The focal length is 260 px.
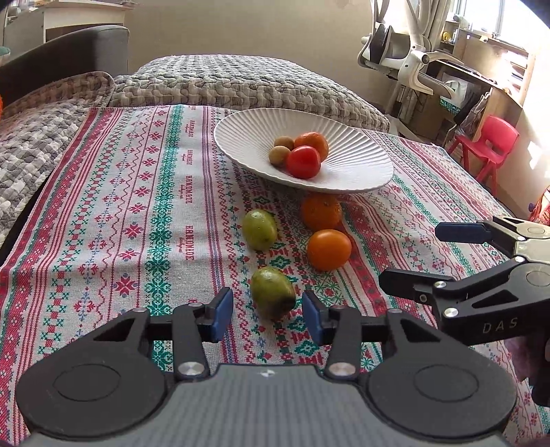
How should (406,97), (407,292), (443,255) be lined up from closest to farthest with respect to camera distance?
(407,292)
(443,255)
(406,97)

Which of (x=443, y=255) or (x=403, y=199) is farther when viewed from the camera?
(x=403, y=199)

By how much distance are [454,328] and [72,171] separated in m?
0.356

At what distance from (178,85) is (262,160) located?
249mm

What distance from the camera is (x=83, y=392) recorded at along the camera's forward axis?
0.135 feet

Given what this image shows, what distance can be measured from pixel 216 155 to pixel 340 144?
0.168 meters

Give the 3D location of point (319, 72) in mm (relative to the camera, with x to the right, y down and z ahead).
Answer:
(416, -1304, 1718)

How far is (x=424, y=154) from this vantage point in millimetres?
474

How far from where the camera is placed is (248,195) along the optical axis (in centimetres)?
23.9

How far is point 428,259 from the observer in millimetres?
222

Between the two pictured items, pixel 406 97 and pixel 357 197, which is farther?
pixel 406 97

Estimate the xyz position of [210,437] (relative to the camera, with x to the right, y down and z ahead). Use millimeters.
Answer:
(-11, 39, 38)

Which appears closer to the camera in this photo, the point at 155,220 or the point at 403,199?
the point at 155,220

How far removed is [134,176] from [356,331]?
0.850 ft

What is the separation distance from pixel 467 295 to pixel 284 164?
22.9 cm

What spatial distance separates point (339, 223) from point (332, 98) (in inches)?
13.79

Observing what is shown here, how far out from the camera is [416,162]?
1.382ft

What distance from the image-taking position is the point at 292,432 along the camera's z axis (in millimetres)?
40

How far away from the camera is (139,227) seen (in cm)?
19.8

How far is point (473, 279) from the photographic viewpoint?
104mm

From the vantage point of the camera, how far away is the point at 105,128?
0.293 m

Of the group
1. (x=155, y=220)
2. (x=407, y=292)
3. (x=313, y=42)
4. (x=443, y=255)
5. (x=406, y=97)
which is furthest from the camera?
(x=313, y=42)

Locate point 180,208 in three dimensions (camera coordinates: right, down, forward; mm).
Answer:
(-77, -24, 221)
